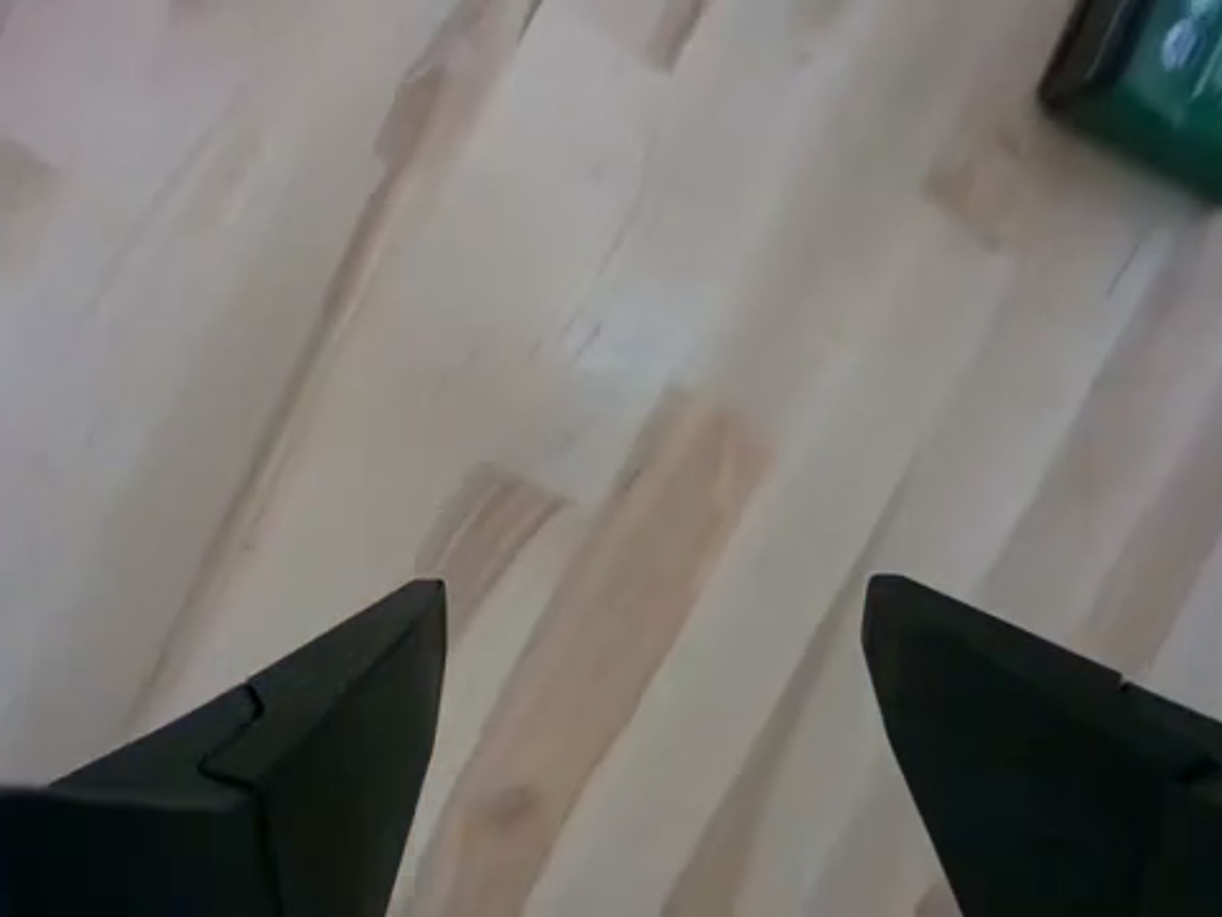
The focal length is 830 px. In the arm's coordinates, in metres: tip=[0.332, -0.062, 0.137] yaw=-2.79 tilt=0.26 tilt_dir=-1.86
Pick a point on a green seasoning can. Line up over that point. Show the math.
Green seasoning can: at (1207, 85)
Where the gripper would land: (544, 459)
Error right in the image ≈ 0.195 m
Error up in the image ≈ 0.111 m
Image right, in the arm's axes = (cos(yaw), sin(yaw)) = (cos(-2.79), sin(-2.79)) = (-0.939, -0.344)
Image up, in the arm's axes = (-sin(yaw), cos(yaw)) = (0.344, -0.939)
Move = error right × image right + error up × image up = 0.195 × (-0.939, -0.344) + 0.111 × (0.344, -0.939) = (-0.145, -0.171) m
Goal = tip + move = (0.332, -0.062) + (-0.145, -0.171) = (0.187, -0.233) m
Length of the move = √((-0.145)² + (-0.171)²) = 0.224 m
Lined up to begin with (within 0.02 m)? 0.224 ≥ 0.02, so no
